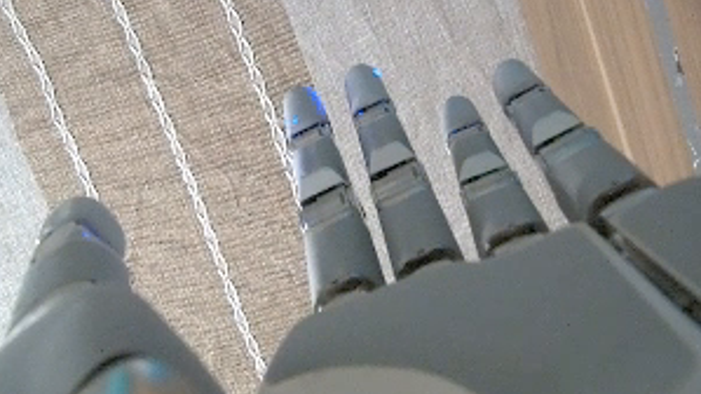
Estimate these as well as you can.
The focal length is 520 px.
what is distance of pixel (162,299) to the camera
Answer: 59.2 centimeters
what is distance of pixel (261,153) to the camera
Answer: 55.1 centimeters
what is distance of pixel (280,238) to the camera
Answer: 56.8 centimeters
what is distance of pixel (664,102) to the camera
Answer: 28.6 centimeters
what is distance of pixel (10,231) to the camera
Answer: 59.3 centimeters
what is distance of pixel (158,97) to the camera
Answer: 54.7 centimeters
